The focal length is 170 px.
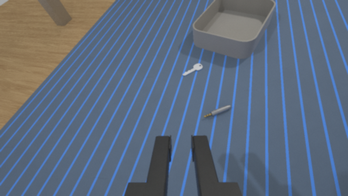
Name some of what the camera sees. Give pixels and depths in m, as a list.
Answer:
- tray [233,25]: 0.430 m
- plug [218,110]: 0.292 m
- key [195,68]: 0.365 m

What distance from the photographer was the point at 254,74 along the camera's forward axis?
1.106 ft

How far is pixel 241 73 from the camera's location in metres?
0.343

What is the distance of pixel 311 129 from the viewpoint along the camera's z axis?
260 mm

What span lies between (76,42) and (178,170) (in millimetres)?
2480

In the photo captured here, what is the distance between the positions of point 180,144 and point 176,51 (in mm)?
230

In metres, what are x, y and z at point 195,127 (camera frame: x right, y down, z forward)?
(0.037, 0.051, 0.291)

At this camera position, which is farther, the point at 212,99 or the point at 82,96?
the point at 82,96

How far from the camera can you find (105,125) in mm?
320

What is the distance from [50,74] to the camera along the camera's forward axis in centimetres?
43.3

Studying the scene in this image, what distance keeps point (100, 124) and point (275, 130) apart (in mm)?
306

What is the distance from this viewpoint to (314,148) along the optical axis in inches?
9.64

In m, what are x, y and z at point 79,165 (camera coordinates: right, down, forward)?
(-0.159, 0.113, 0.283)

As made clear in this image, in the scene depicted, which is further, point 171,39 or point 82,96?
point 171,39

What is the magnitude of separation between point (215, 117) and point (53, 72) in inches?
16.66

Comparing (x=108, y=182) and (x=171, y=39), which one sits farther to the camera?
(x=171, y=39)

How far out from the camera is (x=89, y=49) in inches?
18.50

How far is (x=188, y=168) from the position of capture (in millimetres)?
254
